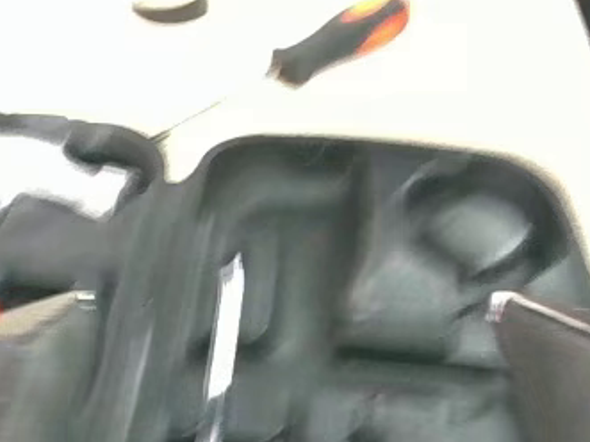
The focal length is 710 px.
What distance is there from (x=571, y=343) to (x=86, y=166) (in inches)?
8.59

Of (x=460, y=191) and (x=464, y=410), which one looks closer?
(x=464, y=410)

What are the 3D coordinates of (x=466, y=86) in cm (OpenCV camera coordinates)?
(8.3, -6.5, 36.0)

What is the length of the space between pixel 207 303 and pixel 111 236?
4.4 centimetres

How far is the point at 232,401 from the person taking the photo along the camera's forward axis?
0.200 metres

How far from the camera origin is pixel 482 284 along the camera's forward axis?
242 mm

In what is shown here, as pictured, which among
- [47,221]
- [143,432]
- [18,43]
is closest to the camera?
[143,432]

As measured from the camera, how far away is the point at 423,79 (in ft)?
1.188

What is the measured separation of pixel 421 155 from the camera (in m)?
0.279

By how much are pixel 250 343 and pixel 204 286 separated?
1.06 inches

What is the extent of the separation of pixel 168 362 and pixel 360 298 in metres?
0.065

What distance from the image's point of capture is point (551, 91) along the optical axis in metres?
0.359

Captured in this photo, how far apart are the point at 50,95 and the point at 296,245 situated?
0.153 metres

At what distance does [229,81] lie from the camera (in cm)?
34.9

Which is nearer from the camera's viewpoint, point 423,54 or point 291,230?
point 291,230

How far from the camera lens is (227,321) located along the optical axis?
22.5 cm

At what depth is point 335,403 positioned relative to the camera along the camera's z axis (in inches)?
7.86

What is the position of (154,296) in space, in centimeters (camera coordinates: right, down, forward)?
(-4.5, 2.4, 22.1)

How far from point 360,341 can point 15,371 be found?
15.6 cm

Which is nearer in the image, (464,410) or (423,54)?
(464,410)

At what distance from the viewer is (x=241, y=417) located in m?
0.196

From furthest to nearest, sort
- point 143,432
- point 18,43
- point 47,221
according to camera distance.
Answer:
point 18,43, point 47,221, point 143,432

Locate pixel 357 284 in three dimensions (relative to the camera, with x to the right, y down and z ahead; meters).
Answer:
(0.020, 0.021, 0.232)
